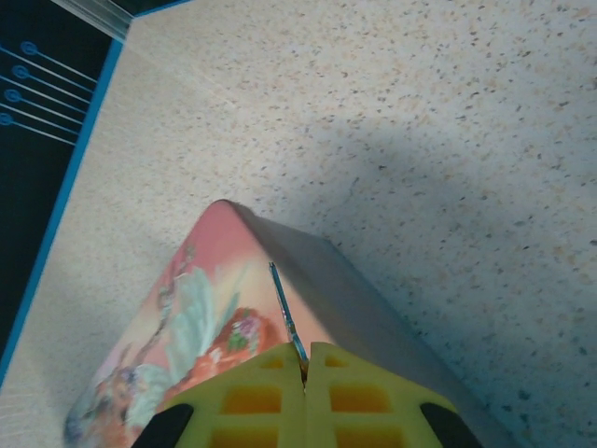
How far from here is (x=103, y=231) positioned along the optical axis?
44.4 centimetres

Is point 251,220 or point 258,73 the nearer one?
point 251,220

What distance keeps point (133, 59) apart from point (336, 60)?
37.4cm

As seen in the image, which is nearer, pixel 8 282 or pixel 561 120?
pixel 561 120

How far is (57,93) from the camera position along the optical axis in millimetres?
570

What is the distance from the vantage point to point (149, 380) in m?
0.172

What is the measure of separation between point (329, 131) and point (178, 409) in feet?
0.718

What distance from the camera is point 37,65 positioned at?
0.545 metres

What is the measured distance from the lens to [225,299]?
15.3 centimetres

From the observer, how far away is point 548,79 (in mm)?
174

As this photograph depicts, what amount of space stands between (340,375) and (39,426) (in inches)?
20.56

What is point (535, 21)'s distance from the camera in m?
0.184

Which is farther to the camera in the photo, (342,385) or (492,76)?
(492,76)

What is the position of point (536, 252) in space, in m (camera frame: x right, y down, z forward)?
(0.106, 0.011, 0.161)

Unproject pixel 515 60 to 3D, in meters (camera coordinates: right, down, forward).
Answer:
(0.111, -0.086, 0.186)

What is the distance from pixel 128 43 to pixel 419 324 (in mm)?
573

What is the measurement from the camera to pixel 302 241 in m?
0.195
